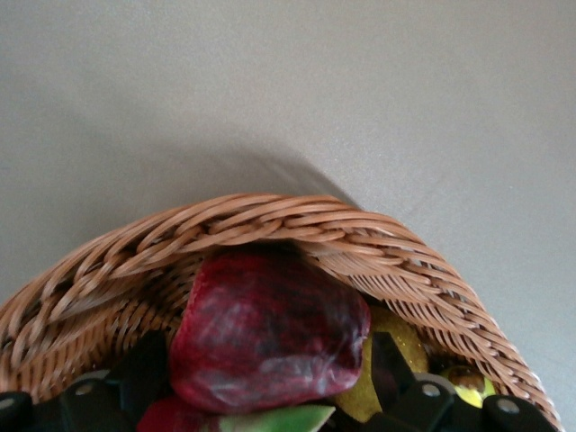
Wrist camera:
Q: Give me the depth of the surface at (242,344). Give it in m. Just the number.
A: 0.127
Q: Give the depth of the surface at (104,158) relative to the camera. Give it in m. Just the number.
A: 0.173
Q: Distance between the surface at (492,414) and the surface at (103,402) please
Give it in m. Just the number.
A: 0.109
Q: Find the distance between the surface at (242,344) and the surface at (550,155). Give it in m. Just the number.
A: 0.214
Q: Give the depth of the surface at (25,71) relative to the camera. Give it in m. Just the number.
A: 0.156
Q: Verify: the surface at (103,402) has smaller depth from the camera than the surface at (229,123). (yes/no)
A: yes
Q: From the camera, how far is the surface at (492,414), in m? Just the number.
A: 0.094
Q: Please tell me the depth of the surface at (550,155) as seen from the camera. Give it in m. Just the number.
A: 0.212
